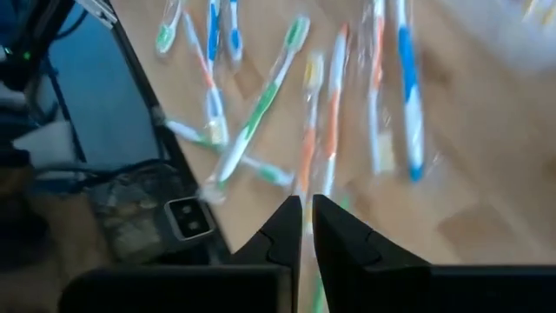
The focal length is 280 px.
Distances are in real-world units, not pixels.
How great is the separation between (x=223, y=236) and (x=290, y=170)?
0.11 meters

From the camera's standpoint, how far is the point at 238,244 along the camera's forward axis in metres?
0.29

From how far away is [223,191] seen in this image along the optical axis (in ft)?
0.99

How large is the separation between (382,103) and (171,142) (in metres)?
0.25

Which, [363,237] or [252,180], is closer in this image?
[363,237]

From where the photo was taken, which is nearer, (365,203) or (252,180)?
(365,203)

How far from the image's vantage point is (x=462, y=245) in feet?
0.66

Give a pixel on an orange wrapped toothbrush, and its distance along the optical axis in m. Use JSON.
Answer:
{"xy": [334, 113], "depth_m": 0.246}

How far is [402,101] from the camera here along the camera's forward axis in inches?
8.75

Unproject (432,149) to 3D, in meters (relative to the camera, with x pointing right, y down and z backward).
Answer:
(0.113, -0.005, -0.213)

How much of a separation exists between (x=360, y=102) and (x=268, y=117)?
0.09 m

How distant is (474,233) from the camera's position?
199 millimetres

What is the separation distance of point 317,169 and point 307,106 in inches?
2.32

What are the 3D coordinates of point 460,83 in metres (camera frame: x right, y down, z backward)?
(0.131, -0.053, -0.205)

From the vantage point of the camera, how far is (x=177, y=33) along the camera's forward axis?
13.31 inches

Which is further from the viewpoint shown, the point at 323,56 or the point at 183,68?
the point at 183,68

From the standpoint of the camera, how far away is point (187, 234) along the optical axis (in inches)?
10.56

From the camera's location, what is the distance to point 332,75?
0.25 m
